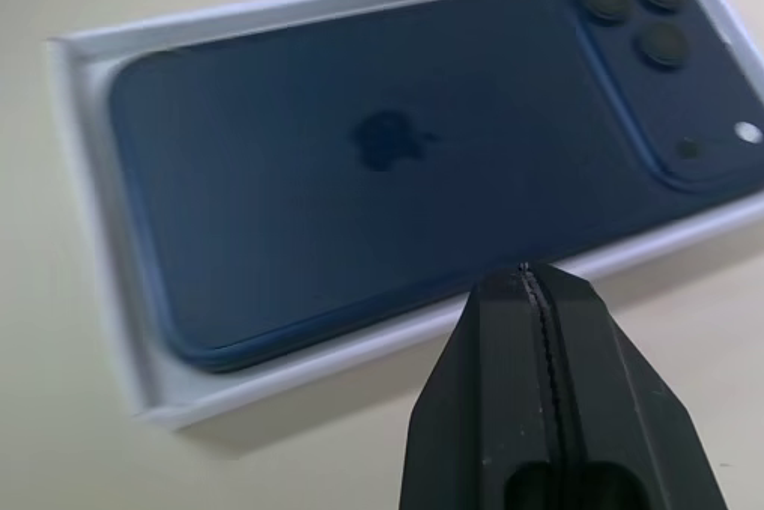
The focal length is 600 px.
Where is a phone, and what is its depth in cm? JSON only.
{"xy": [575, 100], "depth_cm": 16.0}
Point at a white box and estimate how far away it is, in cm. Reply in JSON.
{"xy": [170, 393], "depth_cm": 12.6}
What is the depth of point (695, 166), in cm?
15.9
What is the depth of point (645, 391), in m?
0.068
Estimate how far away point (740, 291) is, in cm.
16.5
